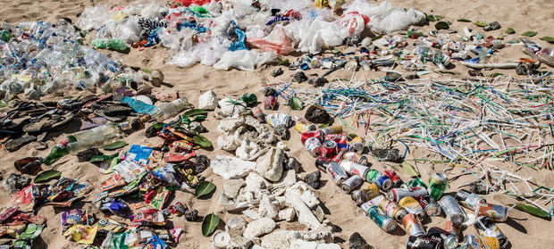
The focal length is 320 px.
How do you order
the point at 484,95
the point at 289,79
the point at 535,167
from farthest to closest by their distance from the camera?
the point at 289,79 > the point at 484,95 > the point at 535,167

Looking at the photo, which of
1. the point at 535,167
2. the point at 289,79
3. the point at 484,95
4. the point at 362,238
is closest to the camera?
the point at 362,238

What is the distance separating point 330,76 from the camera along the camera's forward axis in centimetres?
458

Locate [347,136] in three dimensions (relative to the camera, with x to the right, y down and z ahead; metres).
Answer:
(0.76, 0.13, 3.49)

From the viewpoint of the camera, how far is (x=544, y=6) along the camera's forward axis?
5.80 metres

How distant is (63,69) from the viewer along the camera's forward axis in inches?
192

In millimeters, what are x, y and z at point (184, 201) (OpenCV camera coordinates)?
(-810, 673, 2822)

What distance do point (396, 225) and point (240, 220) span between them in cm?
120

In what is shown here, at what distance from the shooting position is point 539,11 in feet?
18.7

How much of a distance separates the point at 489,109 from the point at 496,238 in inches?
70.4

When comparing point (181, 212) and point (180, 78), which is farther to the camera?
point (180, 78)

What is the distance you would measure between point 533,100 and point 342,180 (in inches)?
102

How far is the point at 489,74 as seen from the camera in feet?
14.2

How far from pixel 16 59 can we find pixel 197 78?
3099mm

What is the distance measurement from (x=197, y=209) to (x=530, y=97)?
386 cm

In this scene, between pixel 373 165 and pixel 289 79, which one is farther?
pixel 289 79

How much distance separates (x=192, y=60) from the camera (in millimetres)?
5219

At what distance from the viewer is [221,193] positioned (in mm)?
2877

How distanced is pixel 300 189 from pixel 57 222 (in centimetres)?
203

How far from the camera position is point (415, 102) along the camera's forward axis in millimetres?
3729

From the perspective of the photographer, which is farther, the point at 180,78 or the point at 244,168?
the point at 180,78

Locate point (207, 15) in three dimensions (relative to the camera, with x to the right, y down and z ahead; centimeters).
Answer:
(-133, -210, 621)

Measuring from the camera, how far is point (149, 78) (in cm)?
471
